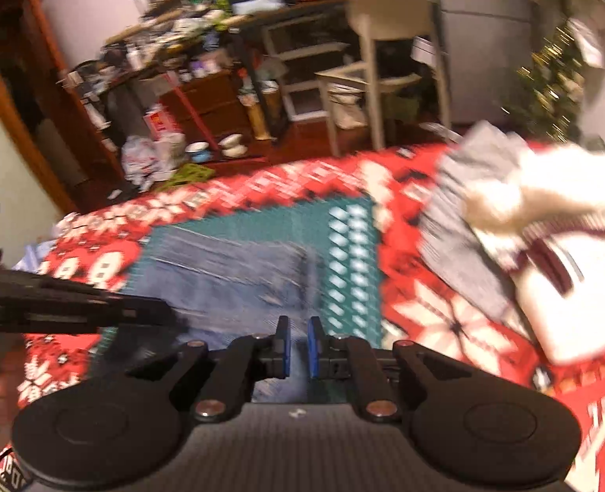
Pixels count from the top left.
Comparing the spot at pixel [188, 28] with the spot at pixel [432, 227], the object at greater depth is the spot at pixel [188, 28].
Measured from the camera, the spot at pixel [505, 129] is 116.8 centimetres away.
Measured from the camera, the spot at pixel [257, 173] sits behind the spot at pixel [130, 282] by 9.3 centimetres.
The spot at pixel [369, 338] appears at a camera distance of 20.4 centimetres.
In this image, the depth of the spot at pixel [71, 86] is roughly 123.0 centimetres.
The real-world distance between the spot at pixel [71, 86] and the spot at pixel [257, 173] is approximately 189.1 centimetres.
